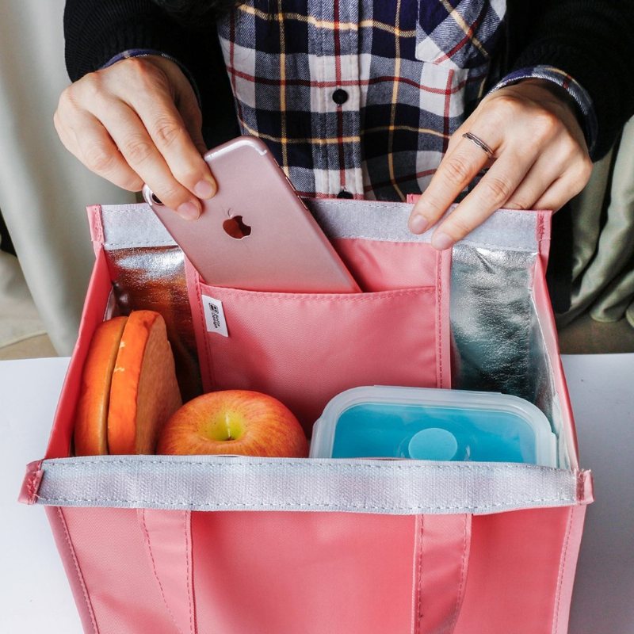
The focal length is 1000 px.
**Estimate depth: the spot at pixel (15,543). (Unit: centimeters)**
Around 54.1 centimeters.

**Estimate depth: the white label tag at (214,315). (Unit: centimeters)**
Around 56.7 centimeters.

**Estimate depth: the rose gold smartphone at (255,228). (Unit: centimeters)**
Around 52.3 centimeters.

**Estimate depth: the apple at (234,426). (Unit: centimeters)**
Around 52.9 centimeters.

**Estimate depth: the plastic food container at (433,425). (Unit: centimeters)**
Around 54.0 centimeters.

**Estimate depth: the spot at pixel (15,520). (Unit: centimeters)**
Around 55.0 centimeters.

